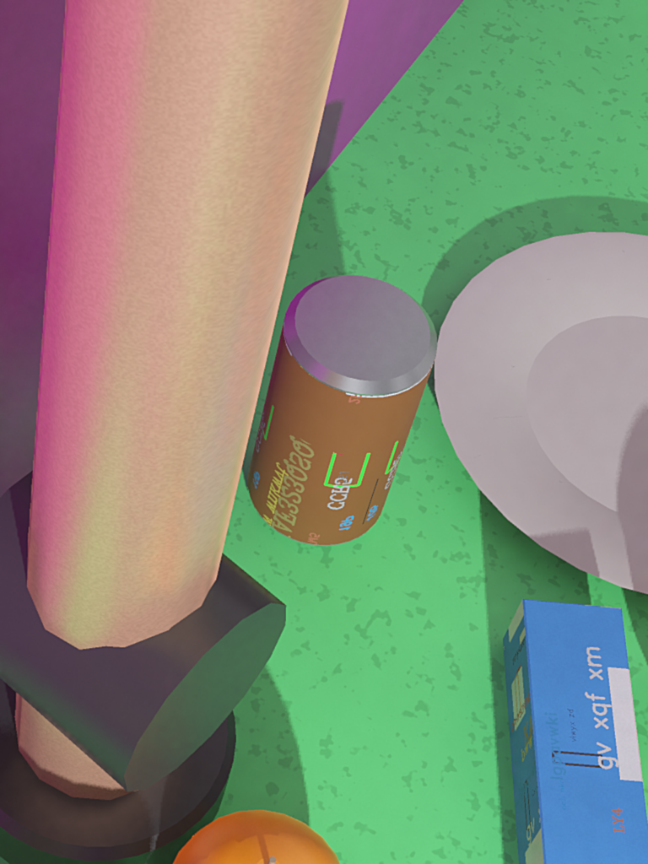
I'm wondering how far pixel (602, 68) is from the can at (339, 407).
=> 42.4 cm
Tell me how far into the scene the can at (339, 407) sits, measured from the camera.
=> 72.8 cm
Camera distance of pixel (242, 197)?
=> 42.6 cm
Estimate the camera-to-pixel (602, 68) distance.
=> 105.9 cm
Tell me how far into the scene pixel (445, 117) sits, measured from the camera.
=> 100.8 cm
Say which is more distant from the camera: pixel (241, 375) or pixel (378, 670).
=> Pixel (378, 670)
